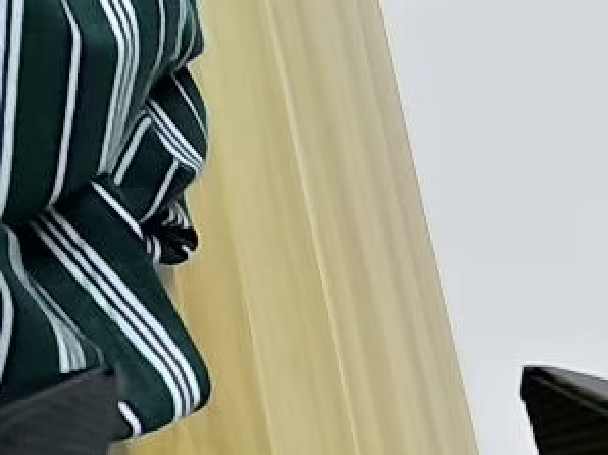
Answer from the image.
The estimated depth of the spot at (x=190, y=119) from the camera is 26.7 cm.
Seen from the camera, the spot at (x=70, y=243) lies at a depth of 18.1 cm.
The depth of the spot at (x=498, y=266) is 69.3 cm.
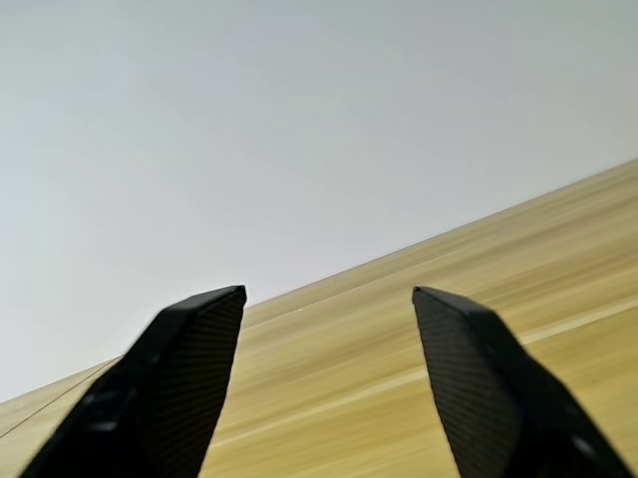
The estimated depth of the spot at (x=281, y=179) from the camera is 52.9 cm.
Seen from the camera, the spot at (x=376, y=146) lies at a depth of 51.4 cm.
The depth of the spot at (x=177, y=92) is 49.6 cm.
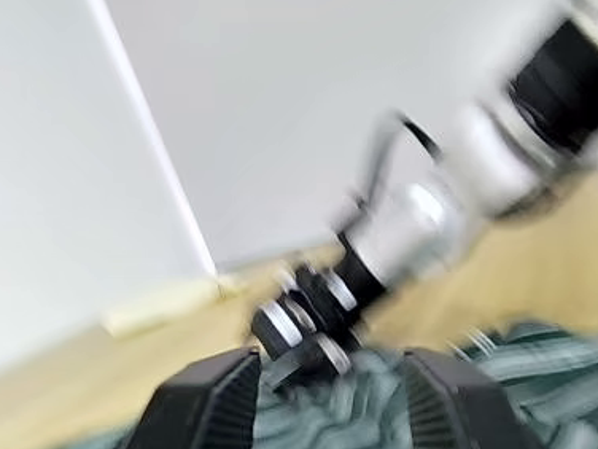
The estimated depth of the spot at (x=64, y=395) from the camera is 52.5 cm.
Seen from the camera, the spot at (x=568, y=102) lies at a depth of 23.1 cm.
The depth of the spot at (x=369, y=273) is 30.1 cm.
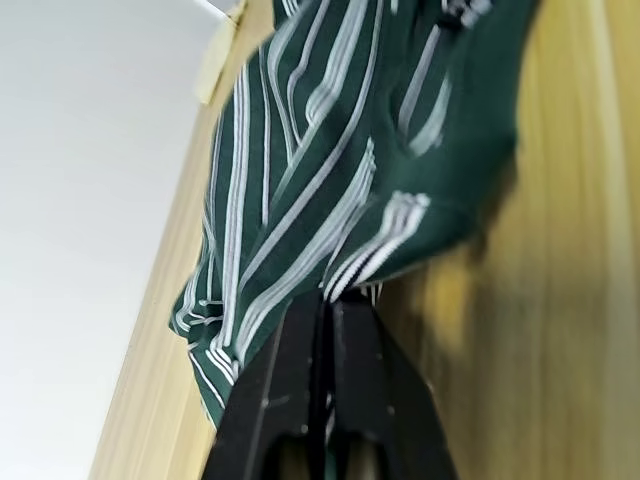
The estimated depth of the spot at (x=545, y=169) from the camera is 10.0 cm.
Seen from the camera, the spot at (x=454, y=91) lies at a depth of 10.8 cm.
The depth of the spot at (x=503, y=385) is 9.3 cm.
